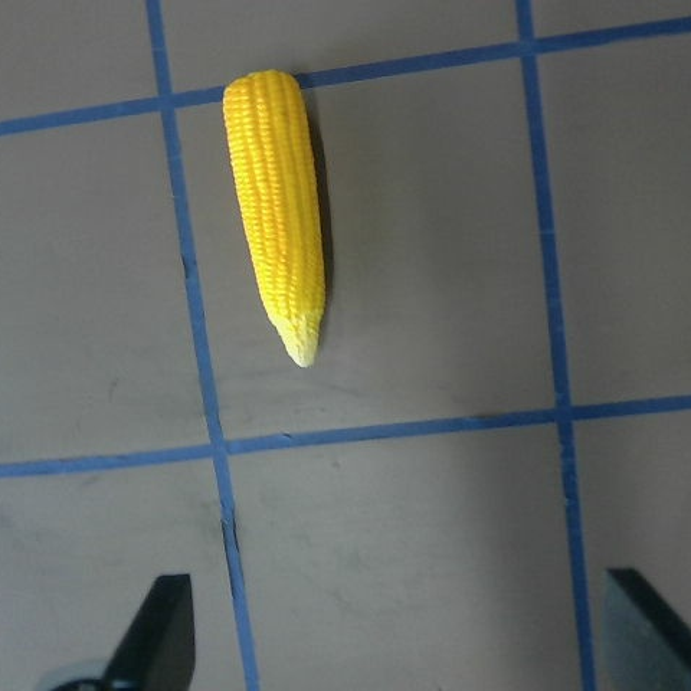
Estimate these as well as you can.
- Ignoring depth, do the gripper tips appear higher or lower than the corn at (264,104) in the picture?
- Lower.
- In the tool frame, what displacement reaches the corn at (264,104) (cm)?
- 5.8cm left, 17.7cm up, 25.8cm forward.
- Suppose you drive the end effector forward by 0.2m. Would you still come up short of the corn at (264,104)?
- Yep.
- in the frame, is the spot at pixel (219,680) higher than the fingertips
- Nope.
